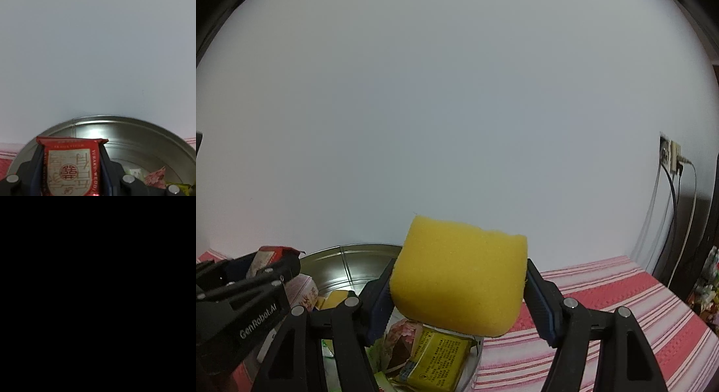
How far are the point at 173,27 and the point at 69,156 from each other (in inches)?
9.70

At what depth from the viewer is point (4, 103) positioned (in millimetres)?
232

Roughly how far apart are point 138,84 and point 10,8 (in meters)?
0.234

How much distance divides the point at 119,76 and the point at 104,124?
0.288ft

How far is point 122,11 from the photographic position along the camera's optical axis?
0.658ft

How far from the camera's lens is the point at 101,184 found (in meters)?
0.084

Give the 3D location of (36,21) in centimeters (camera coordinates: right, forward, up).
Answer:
(-8.1, 18.8, 10.9)

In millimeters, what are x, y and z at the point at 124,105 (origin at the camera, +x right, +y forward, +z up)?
(48, 277, -12)

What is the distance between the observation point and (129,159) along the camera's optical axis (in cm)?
27.2

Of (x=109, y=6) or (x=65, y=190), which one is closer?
(x=65, y=190)

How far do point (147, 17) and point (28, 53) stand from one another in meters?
0.187

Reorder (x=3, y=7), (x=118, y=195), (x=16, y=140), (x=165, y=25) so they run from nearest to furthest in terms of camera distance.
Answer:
(x=118, y=195), (x=3, y=7), (x=165, y=25), (x=16, y=140)

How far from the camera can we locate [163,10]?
0.203m

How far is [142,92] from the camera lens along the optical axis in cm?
27.2

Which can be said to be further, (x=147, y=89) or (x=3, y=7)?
(x=147, y=89)

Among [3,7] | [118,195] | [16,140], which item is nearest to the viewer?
[118,195]

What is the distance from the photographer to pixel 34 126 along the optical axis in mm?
264

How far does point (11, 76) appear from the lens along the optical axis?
0.216 meters

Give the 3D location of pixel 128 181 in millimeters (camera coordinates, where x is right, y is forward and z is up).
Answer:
(18, 74, -44)

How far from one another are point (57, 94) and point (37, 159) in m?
0.167

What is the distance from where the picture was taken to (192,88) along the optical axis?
0.283 m

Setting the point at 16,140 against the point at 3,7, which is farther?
the point at 16,140

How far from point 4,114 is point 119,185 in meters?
0.246
